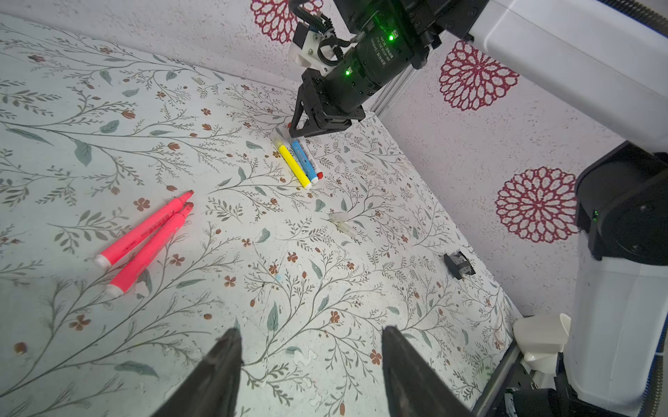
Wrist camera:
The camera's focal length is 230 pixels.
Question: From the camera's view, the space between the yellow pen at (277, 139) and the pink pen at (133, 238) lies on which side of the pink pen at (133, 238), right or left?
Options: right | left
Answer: right

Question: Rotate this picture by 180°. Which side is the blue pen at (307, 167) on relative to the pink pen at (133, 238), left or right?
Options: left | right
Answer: left

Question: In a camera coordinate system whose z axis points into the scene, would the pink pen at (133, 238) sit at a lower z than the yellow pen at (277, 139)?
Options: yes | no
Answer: yes

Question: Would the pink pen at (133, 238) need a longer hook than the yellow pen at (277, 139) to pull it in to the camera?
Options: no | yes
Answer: no

